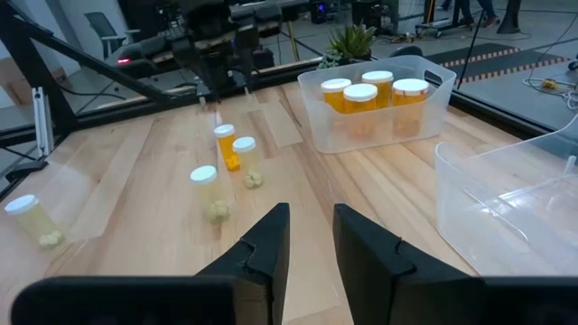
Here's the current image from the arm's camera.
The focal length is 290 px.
- Is the round white cap seen at 27,201 positioned to the left or right of the gripper in this frame?
- left
- How much more forward travel do the fingers need to be level with the round white cap seen at 27,201, in inches?
- Estimated 6.7 in.
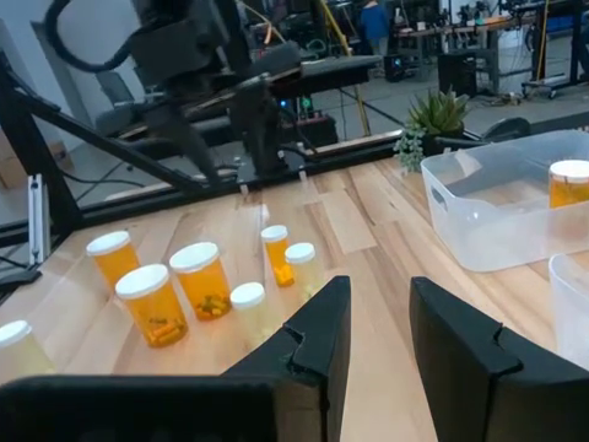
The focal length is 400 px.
- Is the round white cap seen at 15,330 positioned to the left or right of the gripper in this frame?
- left
- How much more forward travel do the fingers need to be level with the round white cap seen at 15,330, in inches?
- Estimated 6.5 in.
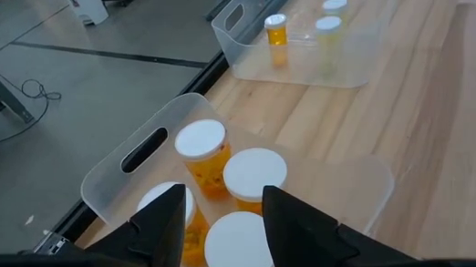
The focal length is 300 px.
- Is the white cap seen at 256,169 positioned to the left or right of the gripper in this frame?
- right
- How much more forward travel do the fingers need to be level with the white cap seen at 256,169, in inches?
- Estimated 4.2 in.
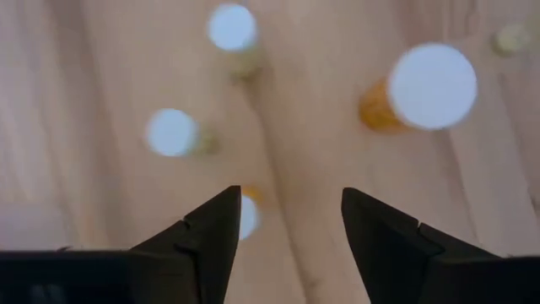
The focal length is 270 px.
- Is the white cap seen at 432,89 positioned to the left or right of the gripper in this frame?
- right
- How much more forward travel do the fingers need to be level with the white cap seen at 432,89, in inches?
- Estimated 2.0 in.
